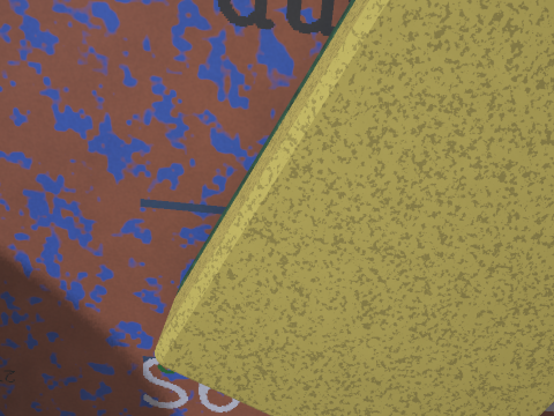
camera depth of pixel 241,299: 9.8 centimetres.
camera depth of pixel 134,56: 10.8 centimetres.
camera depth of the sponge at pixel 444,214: 9.0 centimetres.
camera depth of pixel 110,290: 13.0 centimetres.
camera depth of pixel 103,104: 11.2 centimetres.
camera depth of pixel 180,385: 14.0 centimetres.
